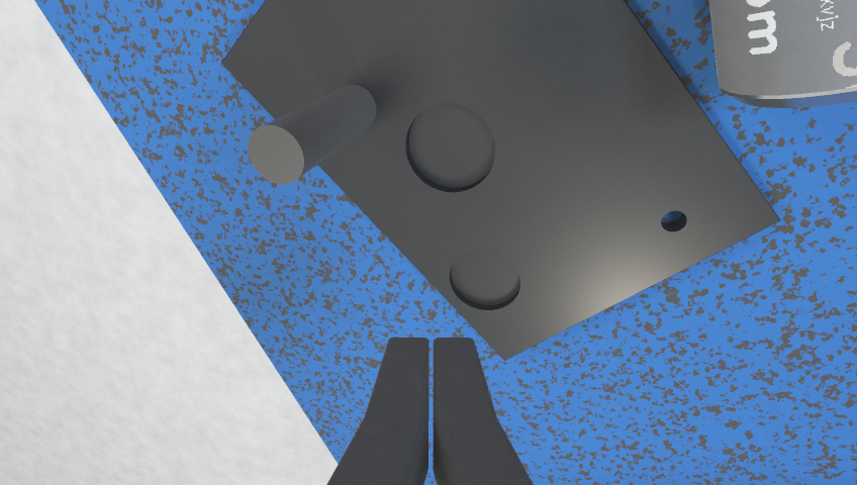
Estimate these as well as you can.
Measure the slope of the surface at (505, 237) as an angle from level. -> About 0°
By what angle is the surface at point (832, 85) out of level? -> About 29°
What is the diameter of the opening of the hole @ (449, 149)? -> About 4 centimetres
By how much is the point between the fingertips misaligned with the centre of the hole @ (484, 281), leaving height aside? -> About 7 centimetres
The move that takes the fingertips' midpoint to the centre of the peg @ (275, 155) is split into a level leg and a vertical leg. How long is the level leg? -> About 7 centimetres
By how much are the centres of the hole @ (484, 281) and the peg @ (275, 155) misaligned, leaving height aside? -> About 10 centimetres
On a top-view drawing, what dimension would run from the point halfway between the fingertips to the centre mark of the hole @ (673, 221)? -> About 7 centimetres
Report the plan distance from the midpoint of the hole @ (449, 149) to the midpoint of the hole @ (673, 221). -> About 10 centimetres
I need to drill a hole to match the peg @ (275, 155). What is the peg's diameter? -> About 2 centimetres
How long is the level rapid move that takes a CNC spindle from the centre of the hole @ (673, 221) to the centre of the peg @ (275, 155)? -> About 14 centimetres
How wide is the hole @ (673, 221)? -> About 1 centimetre
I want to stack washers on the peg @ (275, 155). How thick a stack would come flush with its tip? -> About 7 centimetres
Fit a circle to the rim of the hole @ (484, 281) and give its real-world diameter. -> About 3 centimetres
